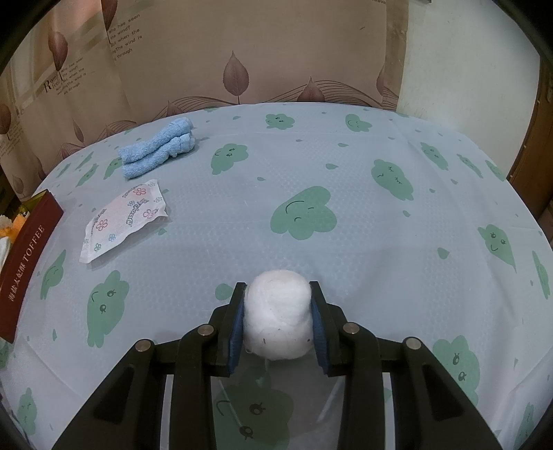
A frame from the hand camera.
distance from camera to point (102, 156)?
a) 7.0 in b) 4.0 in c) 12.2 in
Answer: c
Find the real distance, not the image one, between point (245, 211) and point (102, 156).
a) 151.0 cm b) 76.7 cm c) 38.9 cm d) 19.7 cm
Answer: c
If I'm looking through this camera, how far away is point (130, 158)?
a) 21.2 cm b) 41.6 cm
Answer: a
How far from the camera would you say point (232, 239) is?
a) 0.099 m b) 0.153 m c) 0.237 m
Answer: b
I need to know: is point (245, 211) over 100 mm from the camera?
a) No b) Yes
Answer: b
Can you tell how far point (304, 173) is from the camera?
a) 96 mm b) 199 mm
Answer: b
